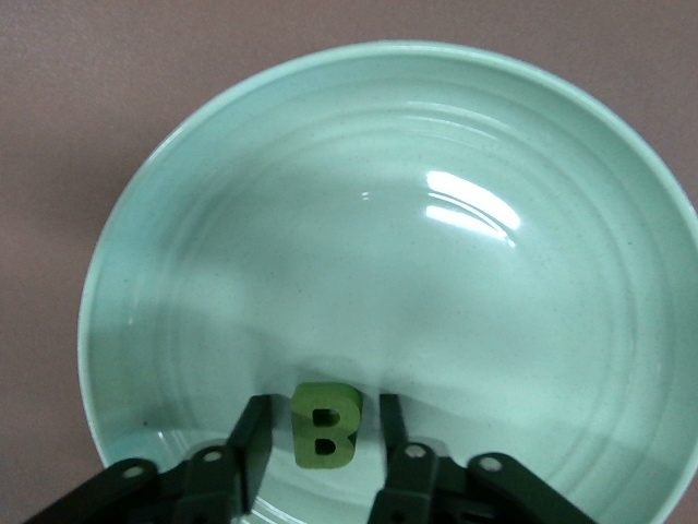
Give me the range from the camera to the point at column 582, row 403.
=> Maybe 15.0 cm.
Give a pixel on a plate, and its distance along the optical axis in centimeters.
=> column 457, row 283, 14.5 cm
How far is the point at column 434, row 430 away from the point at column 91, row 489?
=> I get 10.9 cm.
